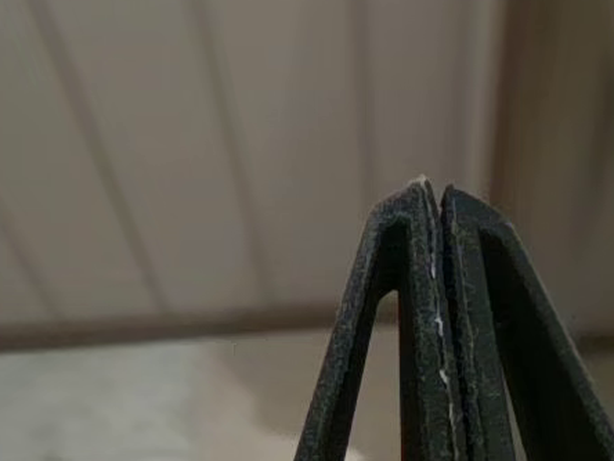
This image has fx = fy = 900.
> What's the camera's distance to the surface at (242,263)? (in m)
1.01
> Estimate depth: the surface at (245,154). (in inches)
34
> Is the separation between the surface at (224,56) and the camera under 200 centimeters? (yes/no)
Yes
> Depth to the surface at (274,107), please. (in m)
0.80
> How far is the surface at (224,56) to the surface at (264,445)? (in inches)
18
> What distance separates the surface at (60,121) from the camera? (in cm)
82
